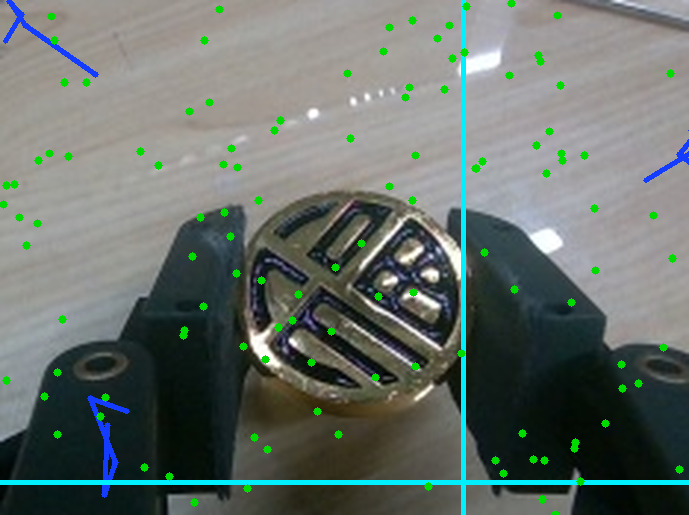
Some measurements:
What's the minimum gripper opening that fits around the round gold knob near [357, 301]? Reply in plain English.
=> To fit around the round gold knob near [357, 301], the fingers should spread 3.1 centimetres.
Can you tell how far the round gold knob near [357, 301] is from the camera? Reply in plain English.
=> The round gold knob near [357, 301] is at a depth of 9.1 centimetres.
